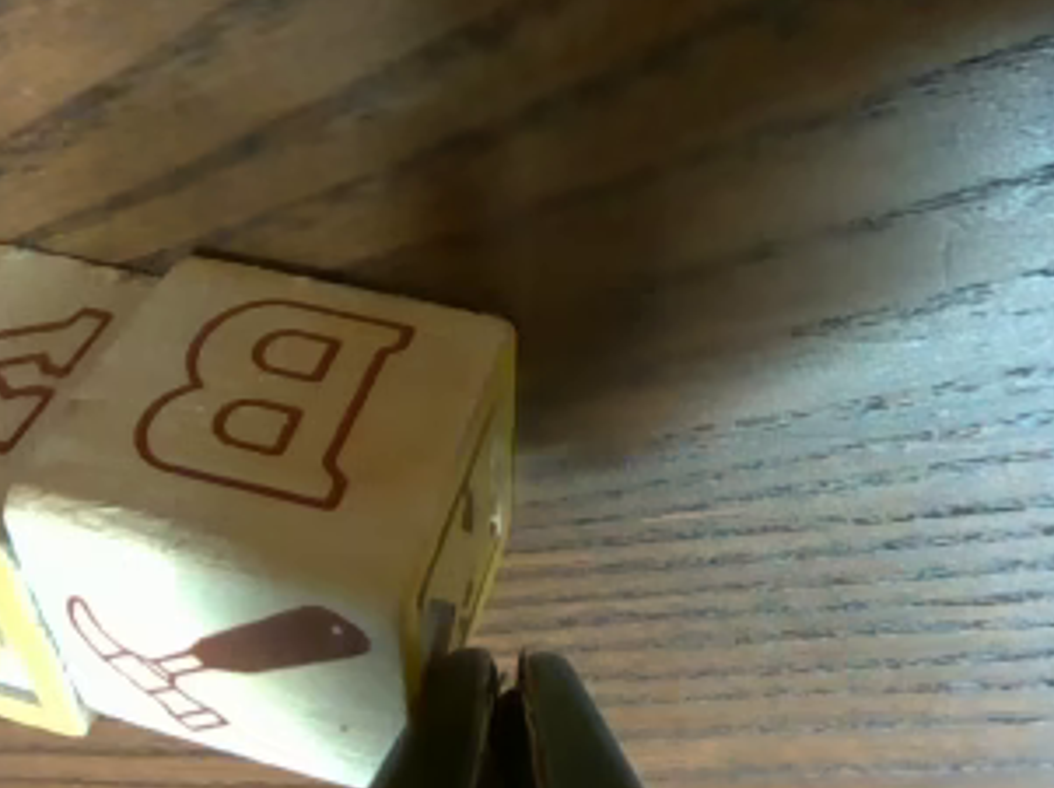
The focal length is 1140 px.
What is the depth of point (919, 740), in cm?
11.9
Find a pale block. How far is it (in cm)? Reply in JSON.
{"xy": [257, 506], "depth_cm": 8.0}
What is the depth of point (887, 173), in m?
0.077
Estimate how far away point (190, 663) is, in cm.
8.6
